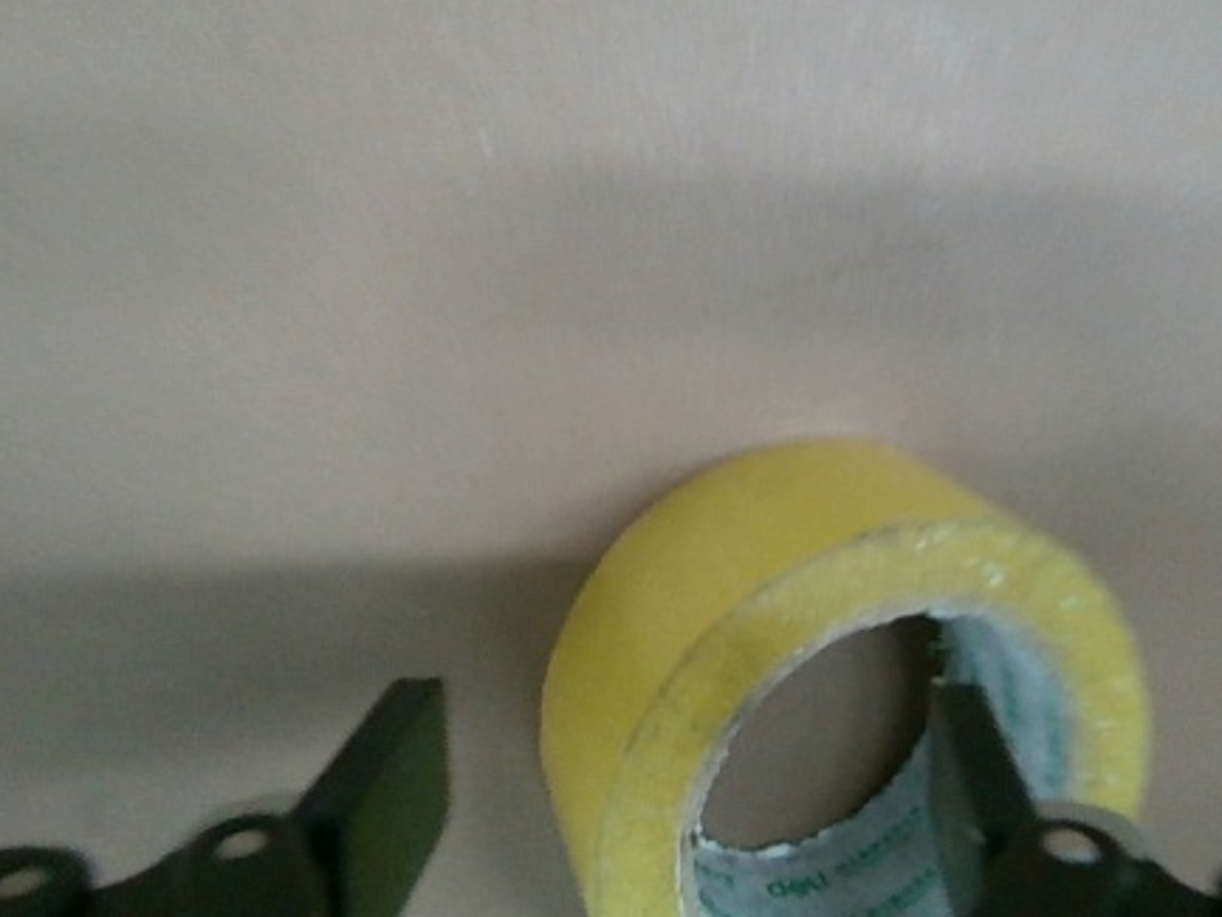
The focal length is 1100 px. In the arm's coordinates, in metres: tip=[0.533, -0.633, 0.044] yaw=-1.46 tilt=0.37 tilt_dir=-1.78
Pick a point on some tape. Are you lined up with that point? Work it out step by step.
Tape: pixel (791, 548)
Going straight down, the gripper lands at: (684, 767)
Offset right in the picture: about 0.020 m
Offset up in the picture: about 0.031 m
Picture right, in the arm's axes = (cos(yaw), sin(yaw)) = (cos(-1.46), sin(-1.46)) = (0.111, -0.994)
Picture up, in the arm's axes = (-sin(yaw), cos(yaw)) = (0.994, 0.111)
Move = offset right * picture right + offset up * picture up = 0.020 * (0.111, -0.994) + 0.031 * (0.994, 0.111) = (0.033, -0.016) m
Goal = tip + move = (0.533, -0.633) + (0.033, -0.016) = (0.566, -0.649) m
Length of the move = sqrt(0.033^2 + (-0.016)^2) = 0.037 m
Lined up (within 0.02 m)? 0.037 >= 0.02, so no
